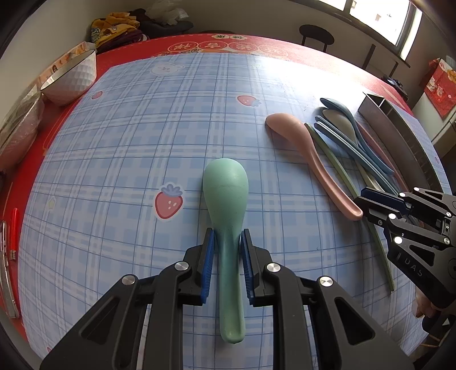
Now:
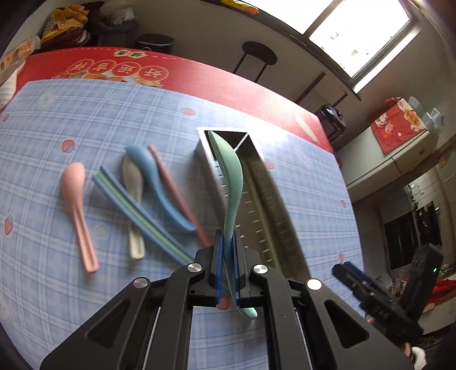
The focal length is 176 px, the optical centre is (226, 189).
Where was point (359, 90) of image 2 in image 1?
[405, 57]
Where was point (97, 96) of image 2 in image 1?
[239, 63]
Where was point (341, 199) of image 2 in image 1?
[434, 156]
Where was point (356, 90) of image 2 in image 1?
[403, 57]
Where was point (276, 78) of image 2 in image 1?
hidden
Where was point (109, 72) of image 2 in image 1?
[228, 48]
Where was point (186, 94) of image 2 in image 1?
[315, 68]
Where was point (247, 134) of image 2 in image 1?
[383, 98]
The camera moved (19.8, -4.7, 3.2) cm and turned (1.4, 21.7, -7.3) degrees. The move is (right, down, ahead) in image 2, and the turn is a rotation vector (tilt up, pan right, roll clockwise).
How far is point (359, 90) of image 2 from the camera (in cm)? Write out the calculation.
Same point in image 1: (405, 57)
Lens distortion: too large to triangulate
Depth by eye ~ 108.0 cm
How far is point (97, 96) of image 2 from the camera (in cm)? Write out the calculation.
Same point in image 1: (239, 63)
Lens distortion: too large to triangulate
Depth by eye ~ 22.9 cm
